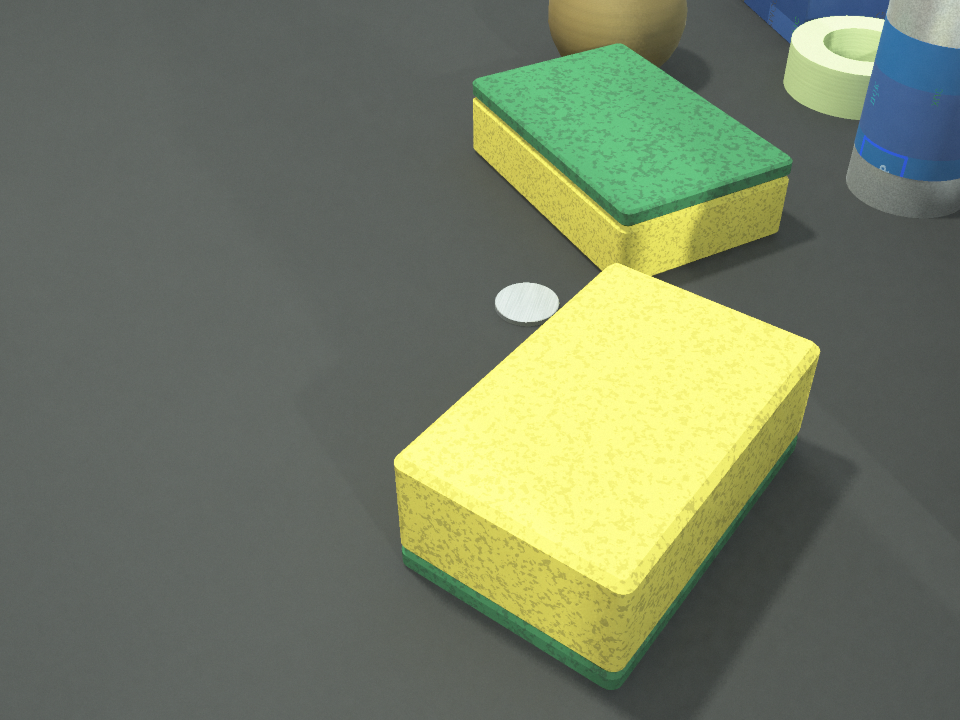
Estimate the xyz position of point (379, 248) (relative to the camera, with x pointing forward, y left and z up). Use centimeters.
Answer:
(36.3, 3.4, 3.8)

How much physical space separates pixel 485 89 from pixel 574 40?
6.0cm

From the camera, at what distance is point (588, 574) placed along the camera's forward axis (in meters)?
0.214

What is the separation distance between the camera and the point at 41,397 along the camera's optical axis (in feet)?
1.010

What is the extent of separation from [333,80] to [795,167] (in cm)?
19.6

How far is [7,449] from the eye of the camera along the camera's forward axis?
292mm

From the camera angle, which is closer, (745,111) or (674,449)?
(674,449)

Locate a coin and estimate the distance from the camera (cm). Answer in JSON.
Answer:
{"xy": [526, 304], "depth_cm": 33.5}

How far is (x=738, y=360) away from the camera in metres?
0.261

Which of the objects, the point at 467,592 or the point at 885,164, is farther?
the point at 885,164

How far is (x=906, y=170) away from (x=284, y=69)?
0.260 m

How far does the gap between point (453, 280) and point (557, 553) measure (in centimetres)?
14.8

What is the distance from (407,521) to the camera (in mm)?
247

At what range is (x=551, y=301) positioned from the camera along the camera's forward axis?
0.336 metres

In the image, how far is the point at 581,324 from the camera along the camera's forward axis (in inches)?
10.70

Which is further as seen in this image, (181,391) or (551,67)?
(551,67)

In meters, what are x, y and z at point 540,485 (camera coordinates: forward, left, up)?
(0.230, -0.013, -0.027)

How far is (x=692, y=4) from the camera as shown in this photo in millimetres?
515
